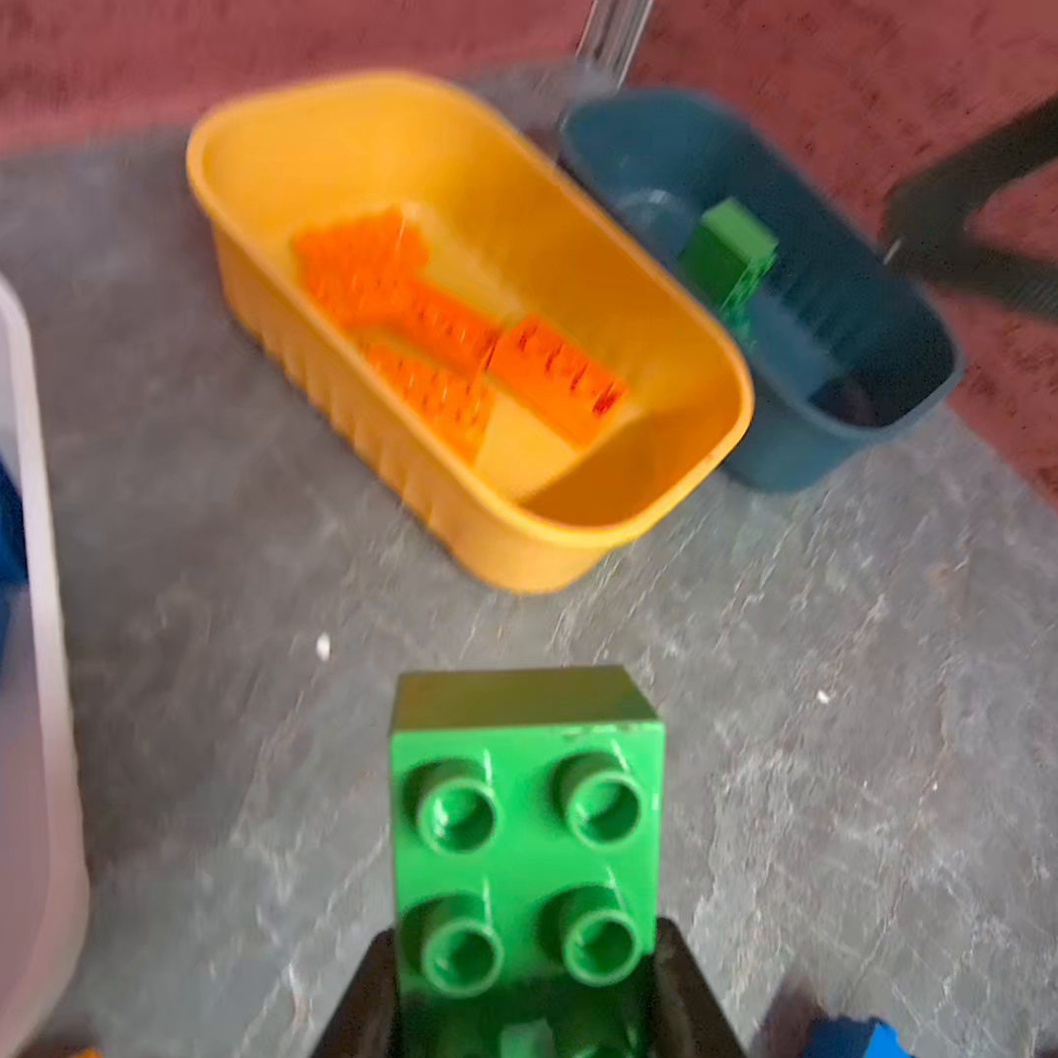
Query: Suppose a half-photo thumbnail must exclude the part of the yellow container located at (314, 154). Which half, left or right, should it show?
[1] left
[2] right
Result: 2
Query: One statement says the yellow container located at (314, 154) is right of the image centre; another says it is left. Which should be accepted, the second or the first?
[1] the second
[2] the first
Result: 1
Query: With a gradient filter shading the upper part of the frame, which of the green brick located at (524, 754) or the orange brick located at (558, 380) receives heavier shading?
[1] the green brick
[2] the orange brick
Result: 2
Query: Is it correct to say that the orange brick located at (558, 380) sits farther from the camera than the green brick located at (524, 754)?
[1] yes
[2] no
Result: 1
